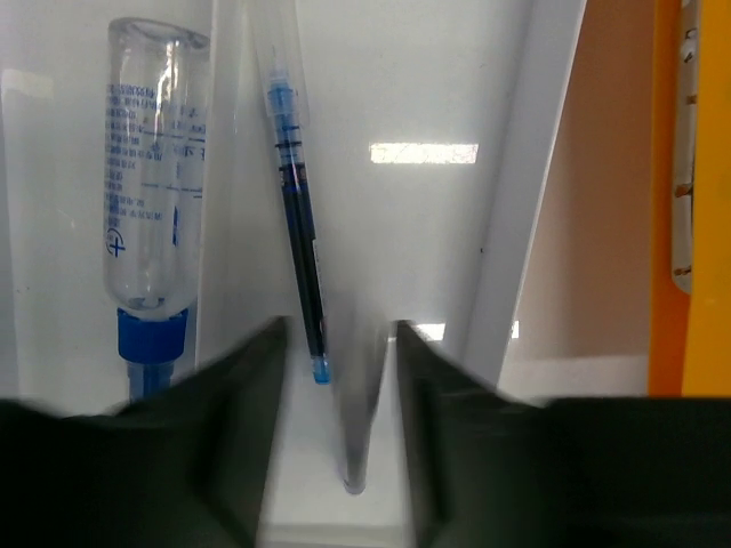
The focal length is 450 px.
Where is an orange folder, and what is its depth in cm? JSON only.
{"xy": [691, 344], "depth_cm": 12.6}
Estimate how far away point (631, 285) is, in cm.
18.4
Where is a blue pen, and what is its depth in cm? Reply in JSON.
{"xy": [299, 228], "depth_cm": 16.1}
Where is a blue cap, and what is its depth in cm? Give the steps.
Position in the image: (152, 336)
Edge pixels: (120, 355), (179, 355)
Size in pixels = 179 - 120 = 59 px
True size ≈ 2.0 cm
Depth = focal length × true size / size in pixels = 450 × 2.0 / 59 = 15.3 cm
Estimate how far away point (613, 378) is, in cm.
19.5
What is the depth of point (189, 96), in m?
0.134
